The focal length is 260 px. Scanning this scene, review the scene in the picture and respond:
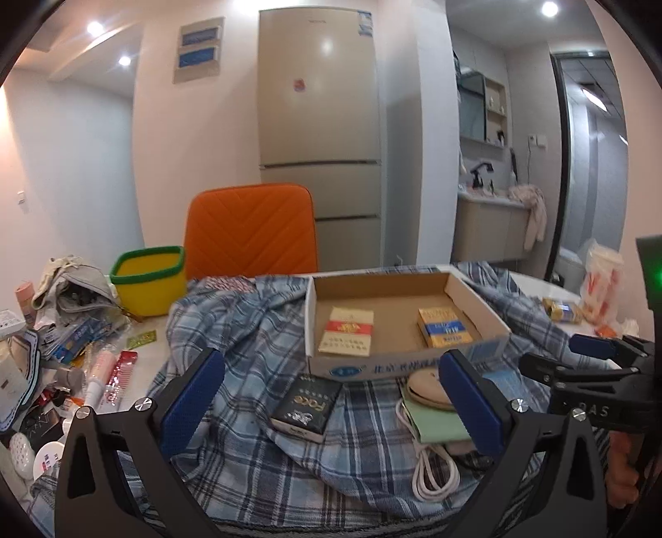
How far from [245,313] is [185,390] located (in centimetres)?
28.9

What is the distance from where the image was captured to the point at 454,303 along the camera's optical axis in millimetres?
382

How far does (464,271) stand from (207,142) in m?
1.504

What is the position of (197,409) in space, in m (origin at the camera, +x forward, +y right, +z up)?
(0.076, -0.049, -0.050)

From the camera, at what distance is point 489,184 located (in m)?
1.619

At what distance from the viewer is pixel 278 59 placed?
2.472ft

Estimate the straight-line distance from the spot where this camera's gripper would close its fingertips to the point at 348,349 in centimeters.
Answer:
14.2

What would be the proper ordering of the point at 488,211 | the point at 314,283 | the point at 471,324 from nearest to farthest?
the point at 471,324, the point at 314,283, the point at 488,211

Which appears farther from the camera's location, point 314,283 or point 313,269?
point 313,269

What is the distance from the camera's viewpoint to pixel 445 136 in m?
1.075

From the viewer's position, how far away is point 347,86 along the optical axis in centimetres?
85.5

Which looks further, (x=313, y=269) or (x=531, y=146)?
(x=531, y=146)

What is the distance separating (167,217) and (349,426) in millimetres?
1675

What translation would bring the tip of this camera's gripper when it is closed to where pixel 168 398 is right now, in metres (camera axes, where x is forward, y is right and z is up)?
(-0.065, -0.054, -0.006)

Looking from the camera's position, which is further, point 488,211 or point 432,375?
point 488,211

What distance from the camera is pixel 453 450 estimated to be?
148 mm

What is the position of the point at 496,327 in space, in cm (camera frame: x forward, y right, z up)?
(26.8, 21.2, -6.5)

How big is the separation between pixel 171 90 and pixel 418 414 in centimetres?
188.3

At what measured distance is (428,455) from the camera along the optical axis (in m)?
0.157

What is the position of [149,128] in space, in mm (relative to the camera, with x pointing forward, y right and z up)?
(1111, -1156, 941)

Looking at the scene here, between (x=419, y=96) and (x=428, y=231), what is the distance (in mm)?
730

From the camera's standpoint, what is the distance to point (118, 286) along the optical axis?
0.300 metres

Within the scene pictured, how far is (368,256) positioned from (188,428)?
114.2 centimetres

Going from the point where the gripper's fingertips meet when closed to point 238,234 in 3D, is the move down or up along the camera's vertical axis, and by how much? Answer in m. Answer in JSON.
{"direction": "up", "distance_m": 0.136}

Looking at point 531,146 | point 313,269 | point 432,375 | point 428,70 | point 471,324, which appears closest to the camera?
point 432,375

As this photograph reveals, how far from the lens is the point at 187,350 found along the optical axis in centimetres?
20.3

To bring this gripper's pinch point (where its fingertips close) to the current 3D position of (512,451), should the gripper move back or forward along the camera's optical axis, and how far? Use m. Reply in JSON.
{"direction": "back", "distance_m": 0.089}
